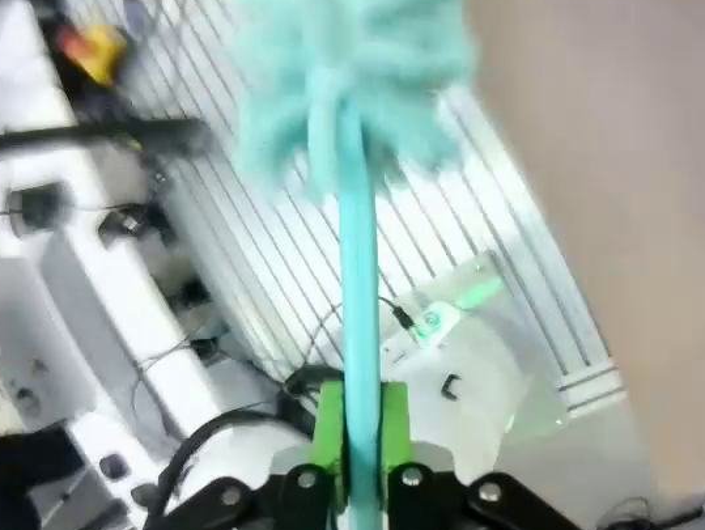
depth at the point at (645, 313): 329 millimeters
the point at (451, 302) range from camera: 546 millimeters
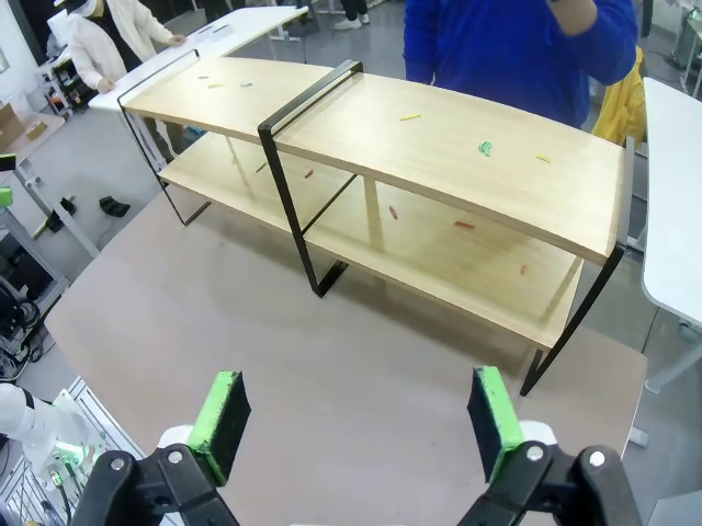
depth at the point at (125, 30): 1453 millimeters
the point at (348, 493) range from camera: 517 millimeters
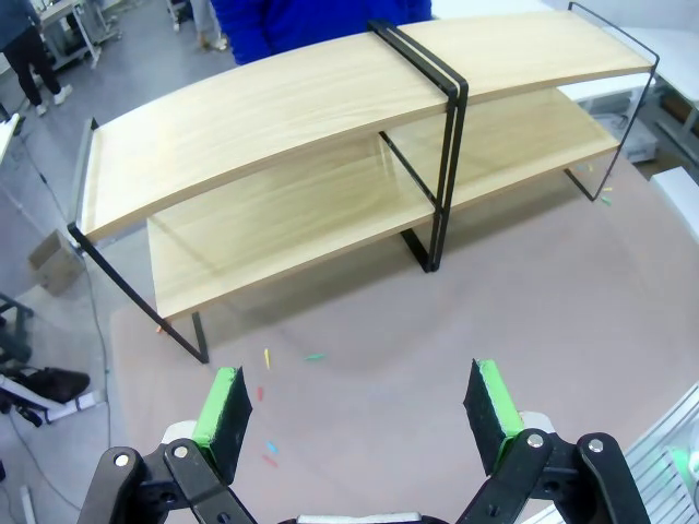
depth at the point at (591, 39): 464 millimeters
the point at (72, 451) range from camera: 1295 millimeters
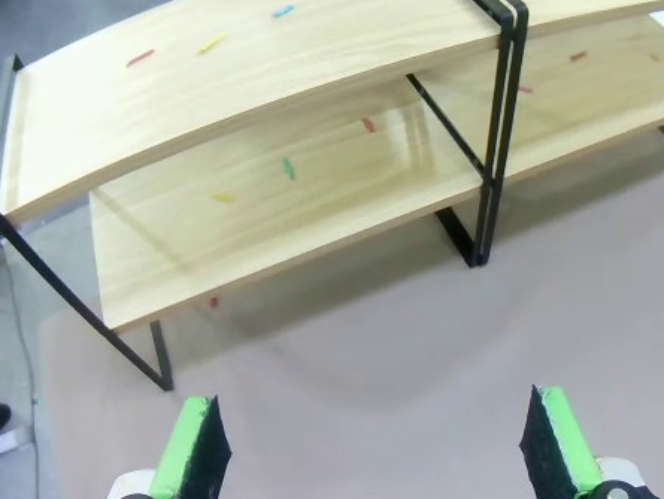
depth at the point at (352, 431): 571 millimeters
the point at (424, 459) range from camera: 543 millimeters
